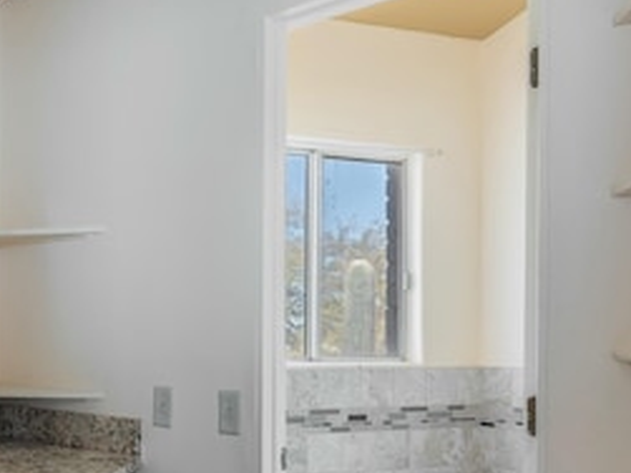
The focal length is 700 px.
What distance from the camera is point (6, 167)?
225 centimetres

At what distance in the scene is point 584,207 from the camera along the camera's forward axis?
164 cm

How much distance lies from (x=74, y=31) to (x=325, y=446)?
203 centimetres

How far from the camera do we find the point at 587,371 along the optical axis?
160cm

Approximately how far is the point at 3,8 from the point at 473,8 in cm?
204

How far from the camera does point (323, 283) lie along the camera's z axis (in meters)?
3.49

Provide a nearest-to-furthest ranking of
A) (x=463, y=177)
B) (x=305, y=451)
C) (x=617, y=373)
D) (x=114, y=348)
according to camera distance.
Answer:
(x=617, y=373), (x=114, y=348), (x=305, y=451), (x=463, y=177)

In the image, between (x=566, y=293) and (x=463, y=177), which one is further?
(x=463, y=177)

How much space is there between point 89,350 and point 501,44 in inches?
98.6

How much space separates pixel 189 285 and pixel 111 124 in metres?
0.57

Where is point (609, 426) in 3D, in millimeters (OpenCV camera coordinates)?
(568, 394, 1570)

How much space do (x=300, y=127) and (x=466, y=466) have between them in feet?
5.82

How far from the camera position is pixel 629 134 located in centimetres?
162

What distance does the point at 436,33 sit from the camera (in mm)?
3735

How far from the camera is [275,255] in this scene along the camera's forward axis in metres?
1.96

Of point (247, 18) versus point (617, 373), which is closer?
point (617, 373)

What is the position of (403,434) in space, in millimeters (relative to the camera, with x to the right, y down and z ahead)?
(387, 926, 3376)

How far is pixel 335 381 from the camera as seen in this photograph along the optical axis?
3.25m

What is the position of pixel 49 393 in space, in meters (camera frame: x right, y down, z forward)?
(-0.79, 0.46, 1.95)

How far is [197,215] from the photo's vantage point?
6.62 feet

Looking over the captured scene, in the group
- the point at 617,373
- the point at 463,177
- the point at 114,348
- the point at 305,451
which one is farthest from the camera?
the point at 463,177

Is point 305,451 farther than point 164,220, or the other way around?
point 305,451

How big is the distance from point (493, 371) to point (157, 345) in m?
2.01
